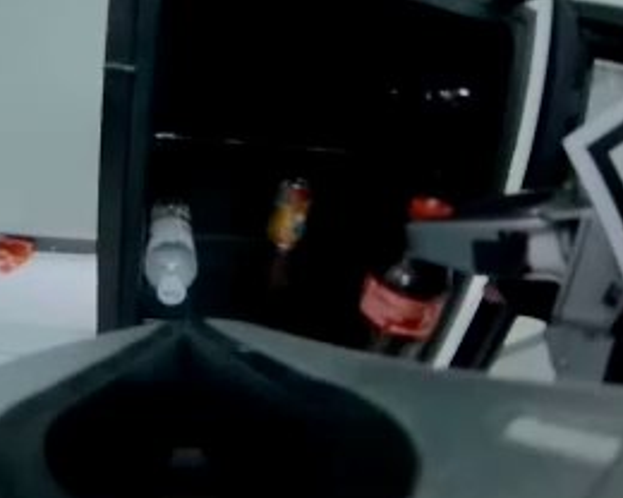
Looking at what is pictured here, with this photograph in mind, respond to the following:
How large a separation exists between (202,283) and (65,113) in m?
0.506

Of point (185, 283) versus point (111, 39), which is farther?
point (185, 283)

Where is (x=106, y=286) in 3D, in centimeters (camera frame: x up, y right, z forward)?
(-4.0, -16.9, 28.2)

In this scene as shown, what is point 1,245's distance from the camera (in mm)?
691

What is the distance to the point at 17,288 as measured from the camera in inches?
26.18

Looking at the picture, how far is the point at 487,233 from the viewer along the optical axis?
0.212 metres

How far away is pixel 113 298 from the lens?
0.289m

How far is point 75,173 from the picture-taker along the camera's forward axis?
0.703 meters

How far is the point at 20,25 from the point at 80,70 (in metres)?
0.171

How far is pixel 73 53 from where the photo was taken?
1.846ft

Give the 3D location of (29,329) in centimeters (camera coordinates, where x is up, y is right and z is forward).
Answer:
(-22.1, -59.4, 66.2)

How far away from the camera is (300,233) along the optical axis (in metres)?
0.628

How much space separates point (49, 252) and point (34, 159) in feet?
0.834

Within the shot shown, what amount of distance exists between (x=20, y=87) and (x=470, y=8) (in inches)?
32.05

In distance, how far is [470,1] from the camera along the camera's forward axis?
0.953ft

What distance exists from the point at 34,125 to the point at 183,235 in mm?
517

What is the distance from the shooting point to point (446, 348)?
0.455 meters

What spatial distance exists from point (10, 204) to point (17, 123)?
21.6 centimetres

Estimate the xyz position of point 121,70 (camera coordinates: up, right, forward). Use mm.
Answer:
(121, -126, 203)

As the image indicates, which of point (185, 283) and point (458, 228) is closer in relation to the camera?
point (458, 228)
